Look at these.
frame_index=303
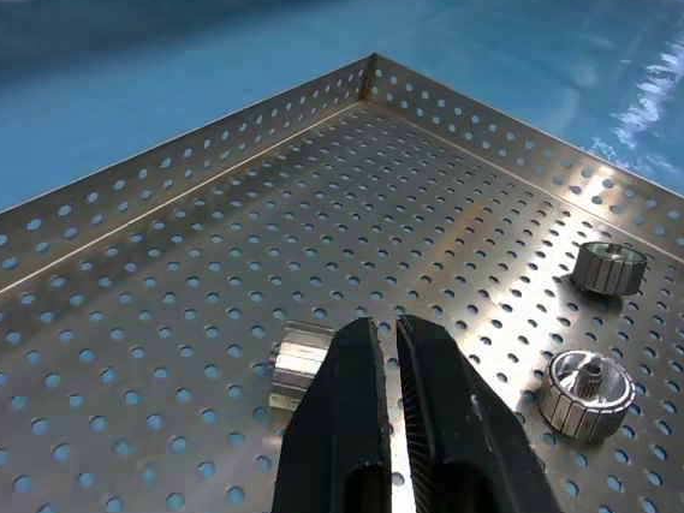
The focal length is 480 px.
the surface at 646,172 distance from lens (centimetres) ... 41.7
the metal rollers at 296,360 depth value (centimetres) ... 18.6
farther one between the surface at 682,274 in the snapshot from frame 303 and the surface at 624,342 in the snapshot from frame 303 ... surface at 682,274 in the snapshot from frame 303
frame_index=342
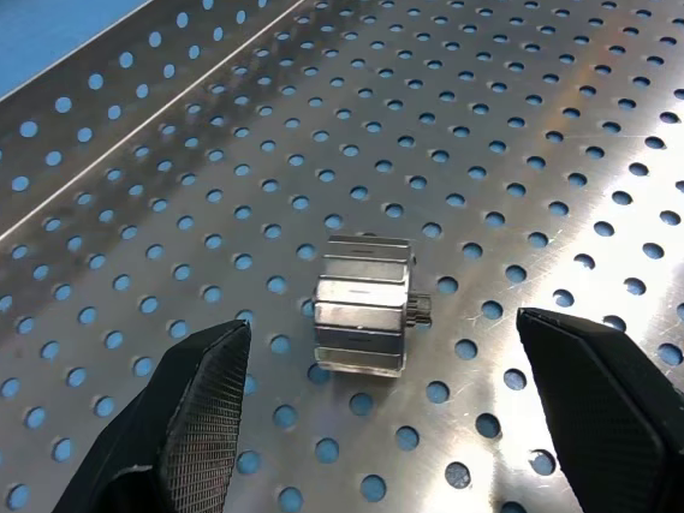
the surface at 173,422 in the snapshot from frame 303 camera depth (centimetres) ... 19.6
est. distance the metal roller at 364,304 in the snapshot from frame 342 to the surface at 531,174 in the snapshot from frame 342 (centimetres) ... 9.8
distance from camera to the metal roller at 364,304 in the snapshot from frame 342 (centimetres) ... 12.6
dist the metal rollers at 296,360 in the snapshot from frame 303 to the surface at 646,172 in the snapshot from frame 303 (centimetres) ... 38.6
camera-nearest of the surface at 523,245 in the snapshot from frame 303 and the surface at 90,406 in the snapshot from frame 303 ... surface at 90,406 in the snapshot from frame 303
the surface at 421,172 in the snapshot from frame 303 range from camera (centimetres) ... 34.9
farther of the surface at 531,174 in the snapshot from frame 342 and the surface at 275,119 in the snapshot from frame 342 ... surface at 275,119 in the snapshot from frame 342
